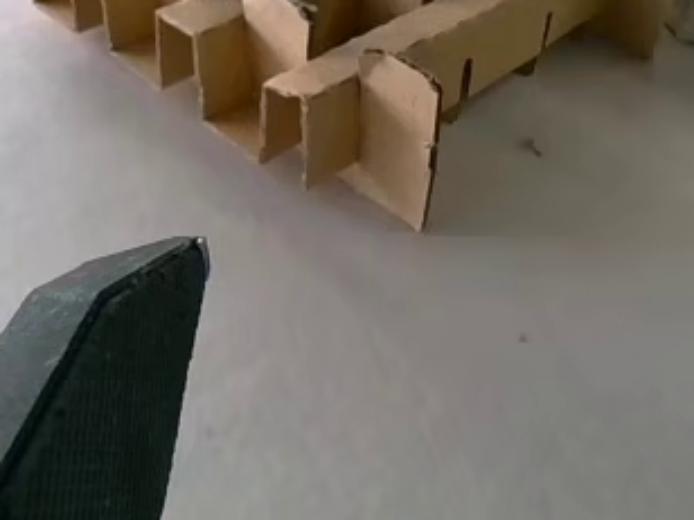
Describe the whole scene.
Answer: A brown cardboard structure made of interlocking slotted strips sits on a plain greyish surface at the top of the view. A dark gripper finger with a ridged inner face reaches in from the lower left. The rest of the surface is mostly bare, with a couple of small dark specks on the right.
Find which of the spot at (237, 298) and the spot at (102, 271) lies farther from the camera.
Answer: The spot at (237, 298).
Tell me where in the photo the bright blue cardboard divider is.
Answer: The cardboard divider is at the top of the photo, but it is brown rather than bright blue.
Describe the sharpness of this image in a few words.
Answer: Slightly soft and low resolution.
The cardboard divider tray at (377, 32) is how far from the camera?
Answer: 24.6 centimetres.
